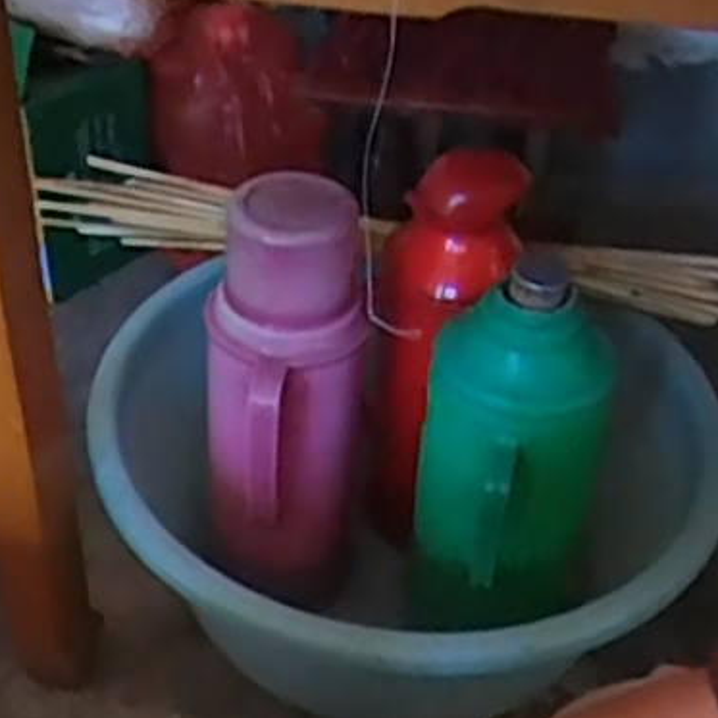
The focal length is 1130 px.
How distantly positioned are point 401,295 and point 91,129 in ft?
1.556

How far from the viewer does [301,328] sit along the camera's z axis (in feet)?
2.464

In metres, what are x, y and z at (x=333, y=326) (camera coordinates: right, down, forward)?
(-0.017, -0.022, 0.747)

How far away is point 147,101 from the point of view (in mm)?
1245

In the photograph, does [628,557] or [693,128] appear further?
[693,128]

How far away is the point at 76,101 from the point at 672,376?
655 mm

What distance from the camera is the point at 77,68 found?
3.729ft

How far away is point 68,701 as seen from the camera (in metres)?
0.864

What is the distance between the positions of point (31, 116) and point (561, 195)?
1.872ft

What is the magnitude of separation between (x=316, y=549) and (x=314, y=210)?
0.258 m

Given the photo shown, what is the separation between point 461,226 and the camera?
2.677ft

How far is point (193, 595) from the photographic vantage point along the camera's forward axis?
72.4 cm

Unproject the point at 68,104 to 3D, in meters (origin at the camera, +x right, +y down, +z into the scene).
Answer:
(-0.297, -0.259, 1.139)

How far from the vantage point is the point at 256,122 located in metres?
1.208

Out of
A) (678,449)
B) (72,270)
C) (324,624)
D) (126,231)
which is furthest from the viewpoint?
(72,270)

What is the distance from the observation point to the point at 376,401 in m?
0.876

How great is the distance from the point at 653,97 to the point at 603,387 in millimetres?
548

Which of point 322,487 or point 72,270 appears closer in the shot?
point 322,487

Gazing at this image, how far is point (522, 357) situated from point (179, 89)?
2.092ft

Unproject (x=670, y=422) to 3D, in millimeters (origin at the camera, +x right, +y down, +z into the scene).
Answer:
(229, 47, 848)

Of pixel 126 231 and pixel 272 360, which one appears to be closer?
pixel 272 360

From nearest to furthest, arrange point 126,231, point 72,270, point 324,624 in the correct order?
point 324,624 < point 126,231 < point 72,270

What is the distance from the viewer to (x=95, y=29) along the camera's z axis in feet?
3.791
